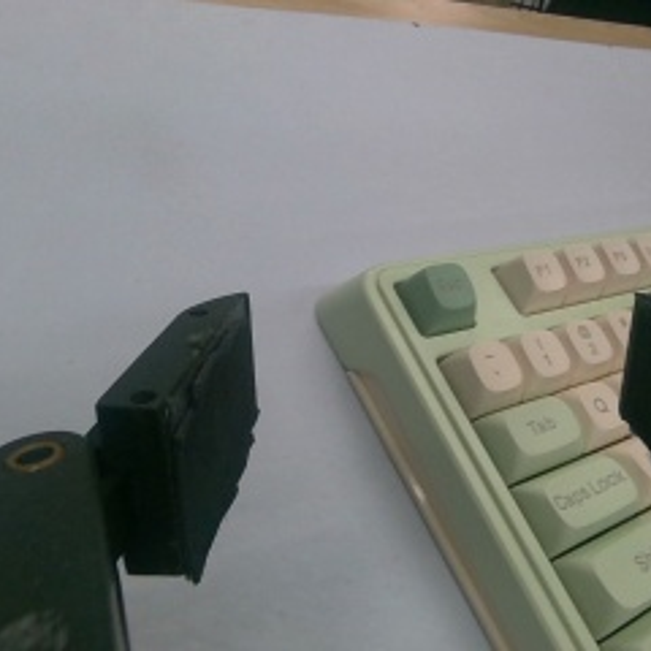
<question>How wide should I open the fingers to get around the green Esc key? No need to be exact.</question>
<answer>Approximately 0.02 m</answer>
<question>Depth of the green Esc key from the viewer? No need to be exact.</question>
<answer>Approximately 0.16 m</answer>
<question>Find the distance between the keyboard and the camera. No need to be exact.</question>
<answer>Approximately 0.17 m</answer>
